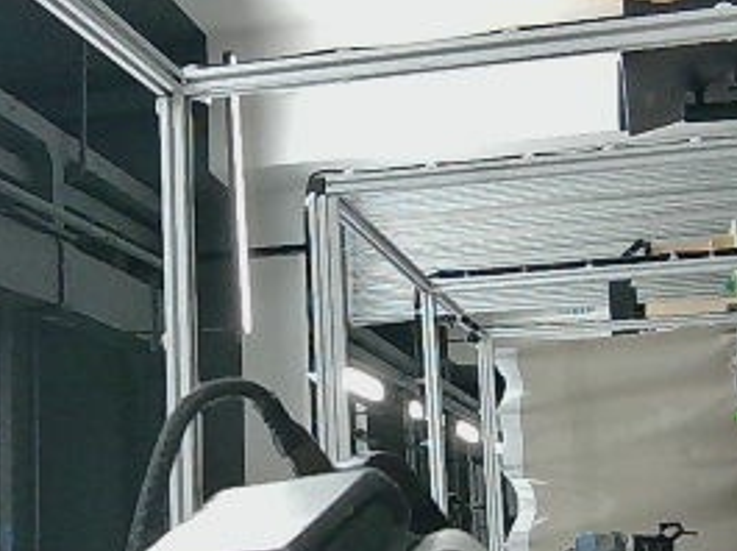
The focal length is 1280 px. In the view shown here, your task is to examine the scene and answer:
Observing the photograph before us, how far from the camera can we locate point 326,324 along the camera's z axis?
2181 mm

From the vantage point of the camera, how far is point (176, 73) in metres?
1.54

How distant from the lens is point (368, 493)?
233mm

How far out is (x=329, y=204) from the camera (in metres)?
2.20

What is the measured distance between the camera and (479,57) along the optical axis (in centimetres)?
152.1
